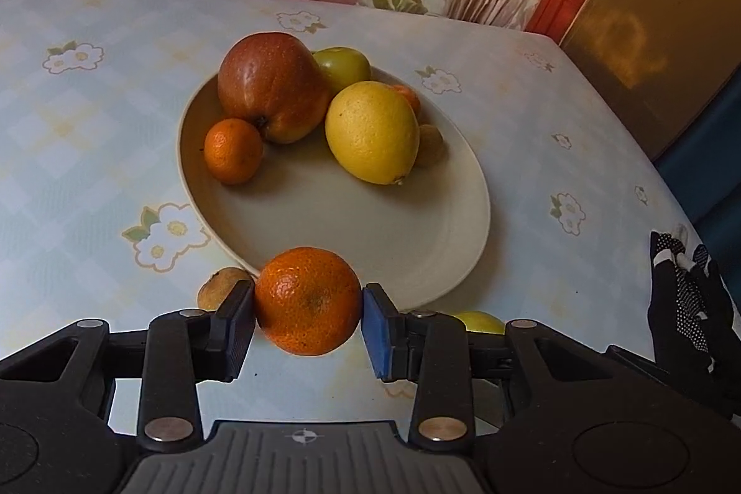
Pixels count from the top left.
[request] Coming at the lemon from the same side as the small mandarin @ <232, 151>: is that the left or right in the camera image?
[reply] Left
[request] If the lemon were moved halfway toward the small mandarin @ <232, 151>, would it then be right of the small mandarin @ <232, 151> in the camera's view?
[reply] Yes
